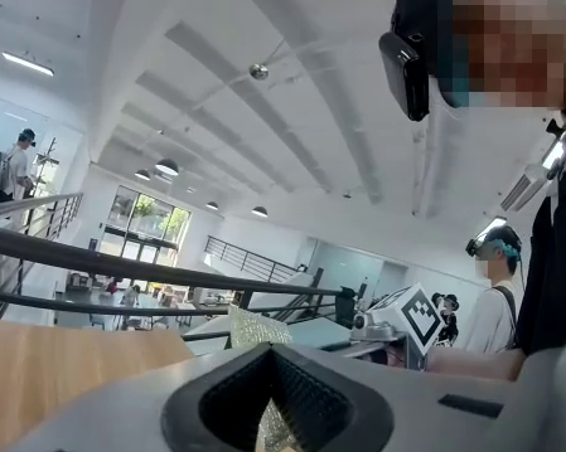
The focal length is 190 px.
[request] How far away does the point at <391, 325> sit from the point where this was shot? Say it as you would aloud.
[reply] One hundred eighty-four millimetres
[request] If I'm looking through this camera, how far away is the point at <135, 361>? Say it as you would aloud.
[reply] Four hundred fifteen millimetres
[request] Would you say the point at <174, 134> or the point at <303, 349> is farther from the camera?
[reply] The point at <174, 134>
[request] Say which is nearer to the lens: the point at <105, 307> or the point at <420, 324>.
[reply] The point at <420, 324>
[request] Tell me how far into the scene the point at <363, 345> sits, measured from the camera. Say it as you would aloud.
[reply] One hundred seventy-five millimetres
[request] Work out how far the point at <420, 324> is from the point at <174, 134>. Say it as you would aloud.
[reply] Four thousand five hundred thirty-eight millimetres
